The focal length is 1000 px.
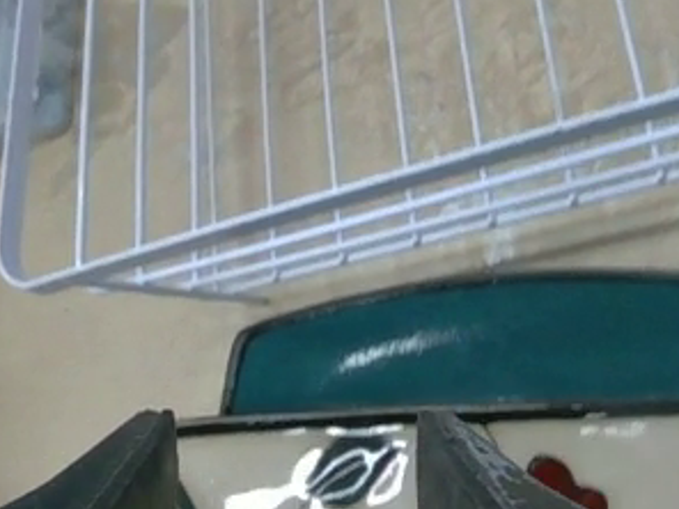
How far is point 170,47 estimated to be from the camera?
0.50 metres

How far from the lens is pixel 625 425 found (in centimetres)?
29.2

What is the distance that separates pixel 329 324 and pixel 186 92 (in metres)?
0.20

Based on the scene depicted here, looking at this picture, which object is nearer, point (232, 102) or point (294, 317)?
point (294, 317)

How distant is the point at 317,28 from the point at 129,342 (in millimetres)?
168

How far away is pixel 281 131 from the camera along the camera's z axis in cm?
44.6

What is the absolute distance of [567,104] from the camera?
0.38 meters

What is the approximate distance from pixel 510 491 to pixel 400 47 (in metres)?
0.34

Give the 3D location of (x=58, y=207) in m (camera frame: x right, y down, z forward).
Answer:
(-0.145, -0.024, 0.506)

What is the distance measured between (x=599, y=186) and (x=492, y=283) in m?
0.07

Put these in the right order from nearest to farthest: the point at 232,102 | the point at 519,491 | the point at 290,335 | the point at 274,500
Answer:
1. the point at 519,491
2. the point at 274,500
3. the point at 290,335
4. the point at 232,102

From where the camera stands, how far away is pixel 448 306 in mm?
318

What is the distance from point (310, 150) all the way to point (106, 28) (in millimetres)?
166

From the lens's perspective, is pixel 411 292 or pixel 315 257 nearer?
pixel 411 292

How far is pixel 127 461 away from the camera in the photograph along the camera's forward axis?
0.368 ft

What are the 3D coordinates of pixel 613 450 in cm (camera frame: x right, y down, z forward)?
(7.8, 5.5, 29.2)

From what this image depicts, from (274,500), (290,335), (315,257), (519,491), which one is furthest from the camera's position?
(315,257)

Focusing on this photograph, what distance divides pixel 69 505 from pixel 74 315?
39.4 centimetres

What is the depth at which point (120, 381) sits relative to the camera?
0.45 m

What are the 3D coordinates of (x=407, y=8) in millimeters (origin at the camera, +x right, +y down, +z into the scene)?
(29, -108, 429)

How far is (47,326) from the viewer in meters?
0.49

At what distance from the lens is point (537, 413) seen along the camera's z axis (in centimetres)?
29.9
